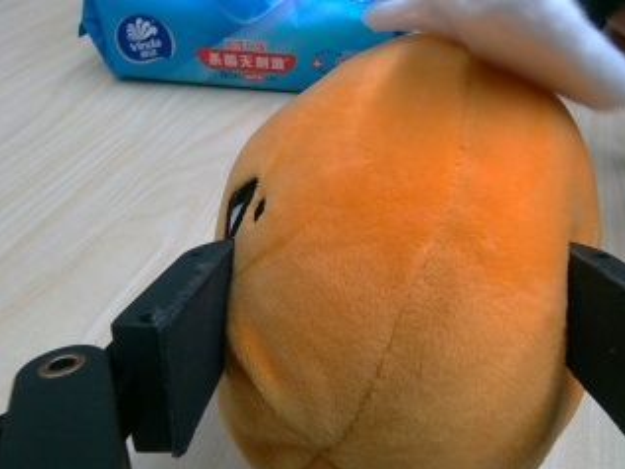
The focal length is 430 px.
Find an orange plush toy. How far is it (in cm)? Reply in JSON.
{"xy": [409, 201], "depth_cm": 7.3}
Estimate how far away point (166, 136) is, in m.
0.252
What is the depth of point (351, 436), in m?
0.070
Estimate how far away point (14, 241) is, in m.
0.196
